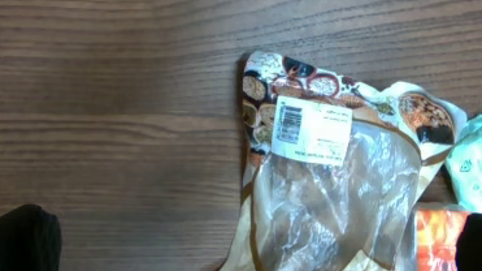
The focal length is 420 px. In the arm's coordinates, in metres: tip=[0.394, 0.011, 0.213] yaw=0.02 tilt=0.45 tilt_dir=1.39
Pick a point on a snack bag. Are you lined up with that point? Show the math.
Snack bag: pixel (341, 137)
Where the gripper would land: (225, 123)
Gap right in the picture ≈ 0.073 m
Gap up in the picture ≈ -0.003 m
Picture right, in the arm's axes = (cos(yaw), sin(yaw)) = (cos(0.02), sin(0.02)) = (1.000, 0.020)
Picture up, in the arm's axes = (-sin(yaw), cos(yaw)) = (-0.020, 1.000)
Move = gap right * picture right + gap up * picture up = 0.073 * (1.000, 0.020) + (-0.003) * (-0.020, 1.000) = (0.073, -0.002) m
New position = tip + move = (0.394, 0.011) + (0.073, -0.002) = (0.467, 0.009) m
Length of the move = sqrt(0.073^2 + (-0.002)^2) = 0.073 m
Lined up (within 0.02 m)? 0.073 >= 0.02, so no
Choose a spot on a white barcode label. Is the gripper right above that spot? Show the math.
White barcode label: pixel (312, 128)
Where the gripper would land: (225, 123)
Gap right in the picture ≈ 0.054 m
Gap up in the picture ≈ 0.002 m
Picture right, in the arm's axes = (cos(yaw), sin(yaw)) = (cos(0.02), sin(0.02)) = (1.000, 0.020)
Picture up, in the arm's axes = (-sin(yaw), cos(yaw)) = (-0.020, 1.000)
Move = gap right * picture right + gap up * picture up = 0.054 * (1.000, 0.020) + 0.002 * (-0.020, 1.000) = (0.054, 0.003) m
New position = tip + move = (0.394, 0.011) + (0.054, 0.003) = (0.448, 0.014) m
Length of the move = sqrt(0.054^2 + 0.003^2) = 0.054 m
Lined up (within 0.02 m)? 0.054 >= 0.02, so no
